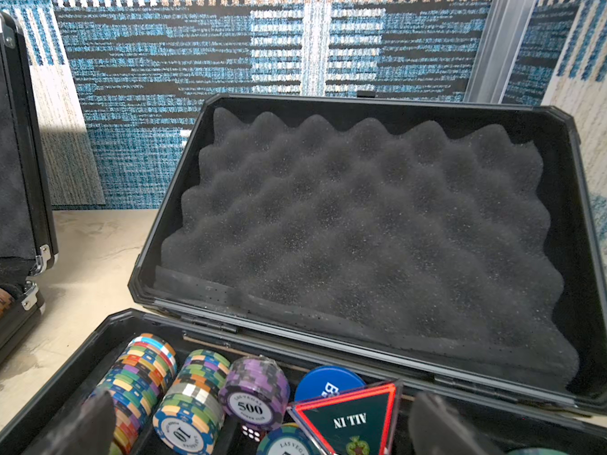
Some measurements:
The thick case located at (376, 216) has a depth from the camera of 27.8 centimetres.
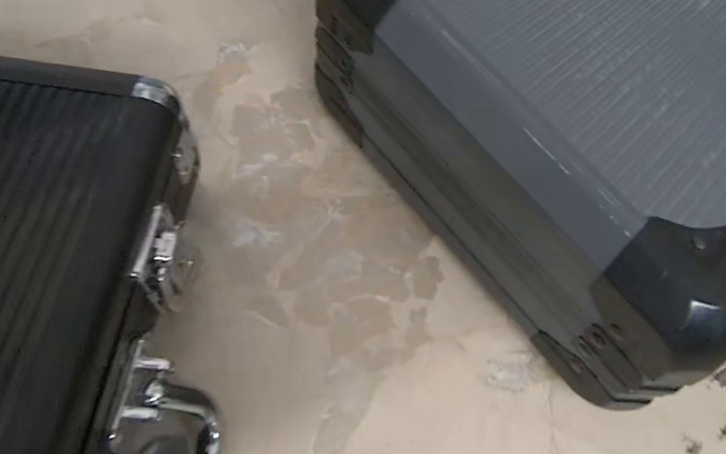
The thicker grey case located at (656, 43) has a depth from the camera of 23.1 centimetres.
